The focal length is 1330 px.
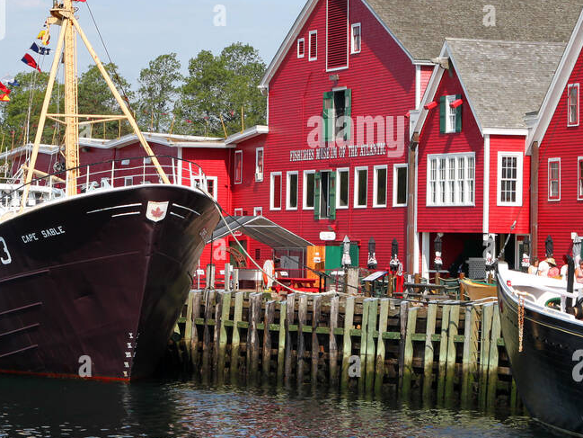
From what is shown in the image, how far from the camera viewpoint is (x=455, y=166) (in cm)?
4419

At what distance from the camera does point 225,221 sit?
139 feet

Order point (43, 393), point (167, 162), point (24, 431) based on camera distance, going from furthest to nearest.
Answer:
point (167, 162) > point (43, 393) > point (24, 431)

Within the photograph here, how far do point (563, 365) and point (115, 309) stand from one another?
13.3 metres

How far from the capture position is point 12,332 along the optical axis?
3484 cm

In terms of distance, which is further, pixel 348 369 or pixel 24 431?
pixel 348 369

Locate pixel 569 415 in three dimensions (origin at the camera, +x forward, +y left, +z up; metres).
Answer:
(23.93, -5.01, -3.54)

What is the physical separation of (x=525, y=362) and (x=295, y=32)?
30.0 meters

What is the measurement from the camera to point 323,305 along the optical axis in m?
36.2

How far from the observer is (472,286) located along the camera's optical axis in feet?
115

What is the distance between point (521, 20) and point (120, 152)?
19.4m

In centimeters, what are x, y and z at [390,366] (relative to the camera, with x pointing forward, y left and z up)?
(3393, -251, -374)

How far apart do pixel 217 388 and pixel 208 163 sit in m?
24.9

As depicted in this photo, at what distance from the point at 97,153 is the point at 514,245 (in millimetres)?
25683

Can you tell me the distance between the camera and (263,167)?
55799 mm

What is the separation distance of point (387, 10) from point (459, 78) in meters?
6.07

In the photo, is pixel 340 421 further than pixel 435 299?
No

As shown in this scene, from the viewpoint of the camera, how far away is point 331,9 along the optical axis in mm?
51279

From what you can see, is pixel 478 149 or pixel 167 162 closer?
pixel 478 149

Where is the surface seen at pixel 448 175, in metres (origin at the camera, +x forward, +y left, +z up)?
(44.56, -5.27, 1.44)

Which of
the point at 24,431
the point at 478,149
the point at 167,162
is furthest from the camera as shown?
the point at 167,162

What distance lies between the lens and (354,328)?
115 feet

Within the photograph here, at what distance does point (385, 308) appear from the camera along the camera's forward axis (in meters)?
33.9
